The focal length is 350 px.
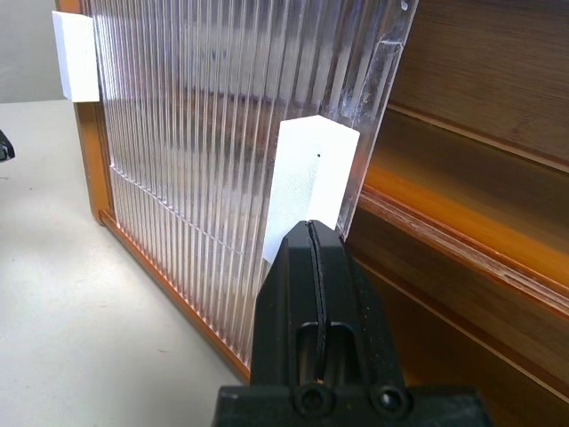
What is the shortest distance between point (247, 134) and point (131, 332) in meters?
0.175

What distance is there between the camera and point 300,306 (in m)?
0.073

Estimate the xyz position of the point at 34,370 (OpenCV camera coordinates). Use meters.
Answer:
(-0.152, 0.097, 0.213)

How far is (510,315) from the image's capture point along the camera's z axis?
13.0 centimetres

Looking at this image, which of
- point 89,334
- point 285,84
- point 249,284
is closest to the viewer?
point 285,84

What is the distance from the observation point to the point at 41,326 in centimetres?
23.8

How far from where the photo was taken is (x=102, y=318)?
0.828 ft

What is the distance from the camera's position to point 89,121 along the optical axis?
27.4 centimetres

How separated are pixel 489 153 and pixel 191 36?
13.2 cm

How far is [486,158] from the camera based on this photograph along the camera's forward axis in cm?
12.2

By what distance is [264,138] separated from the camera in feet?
0.485

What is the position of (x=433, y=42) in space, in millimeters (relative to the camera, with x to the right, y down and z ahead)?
(53, -59, 119)

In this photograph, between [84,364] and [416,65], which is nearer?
[416,65]

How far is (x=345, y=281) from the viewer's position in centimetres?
7.8

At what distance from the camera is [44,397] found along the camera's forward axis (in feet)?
0.663

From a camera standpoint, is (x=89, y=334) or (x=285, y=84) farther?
(x=89, y=334)

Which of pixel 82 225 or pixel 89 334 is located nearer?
pixel 89 334

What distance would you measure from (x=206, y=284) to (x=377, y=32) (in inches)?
6.59

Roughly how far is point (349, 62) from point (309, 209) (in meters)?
0.050

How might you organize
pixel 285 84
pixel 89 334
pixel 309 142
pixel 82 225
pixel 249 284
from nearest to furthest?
pixel 309 142, pixel 285 84, pixel 249 284, pixel 89 334, pixel 82 225

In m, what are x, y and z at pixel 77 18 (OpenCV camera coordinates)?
(-0.136, -0.131, 0.231)

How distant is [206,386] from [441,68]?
218 millimetres

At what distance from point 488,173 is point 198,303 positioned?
0.188m
